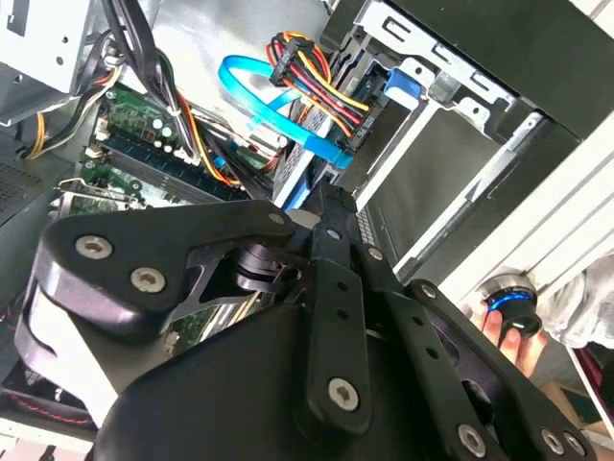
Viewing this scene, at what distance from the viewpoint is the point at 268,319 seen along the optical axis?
0.08 metres

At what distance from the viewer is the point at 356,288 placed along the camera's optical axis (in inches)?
3.67

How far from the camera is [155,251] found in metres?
0.08

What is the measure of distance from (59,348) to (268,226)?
56mm

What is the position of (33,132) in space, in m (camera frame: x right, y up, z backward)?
(-0.246, 0.087, -0.340)

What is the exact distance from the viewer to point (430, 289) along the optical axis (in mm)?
119

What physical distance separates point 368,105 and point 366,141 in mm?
19

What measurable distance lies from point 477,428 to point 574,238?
0.44m

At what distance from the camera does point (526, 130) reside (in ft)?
0.59

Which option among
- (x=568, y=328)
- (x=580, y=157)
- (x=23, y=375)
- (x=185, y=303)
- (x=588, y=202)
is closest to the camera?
(x=185, y=303)

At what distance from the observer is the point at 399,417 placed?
0.238ft

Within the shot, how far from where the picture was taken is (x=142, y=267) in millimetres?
72

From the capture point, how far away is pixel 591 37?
6.06 inches

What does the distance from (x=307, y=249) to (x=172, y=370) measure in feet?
0.20

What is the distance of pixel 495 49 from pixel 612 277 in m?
0.77

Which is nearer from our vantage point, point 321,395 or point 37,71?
point 321,395

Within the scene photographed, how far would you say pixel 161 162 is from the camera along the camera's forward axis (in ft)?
1.07

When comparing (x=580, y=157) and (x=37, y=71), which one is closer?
(x=37, y=71)

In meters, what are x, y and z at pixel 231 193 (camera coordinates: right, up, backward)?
(-0.067, 0.032, -0.348)

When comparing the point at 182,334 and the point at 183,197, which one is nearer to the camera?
the point at 183,197

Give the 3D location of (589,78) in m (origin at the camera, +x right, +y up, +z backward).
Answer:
(0.123, 0.065, -0.162)

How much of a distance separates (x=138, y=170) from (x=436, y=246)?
0.26m

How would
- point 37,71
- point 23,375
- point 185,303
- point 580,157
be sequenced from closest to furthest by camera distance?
point 185,303 → point 37,71 → point 23,375 → point 580,157
